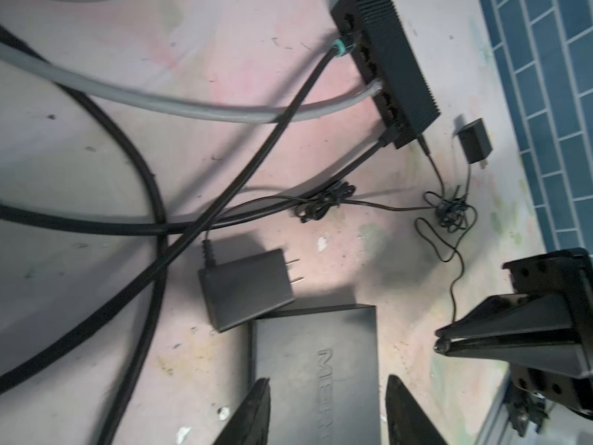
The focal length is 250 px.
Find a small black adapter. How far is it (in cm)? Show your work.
Pixel: (247, 284)
Edge pixels: (202, 289), (286, 267)
Apparent size = √((286 − 202)² + (289 − 267)²) = 87 px
Actual size ≈ 5.1 cm
Distance from the camera = focal length × actual size / apparent size = 250 × 5.1 / 87 = 14.7 cm
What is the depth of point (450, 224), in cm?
32.7
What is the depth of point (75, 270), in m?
0.126
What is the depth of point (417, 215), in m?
0.301
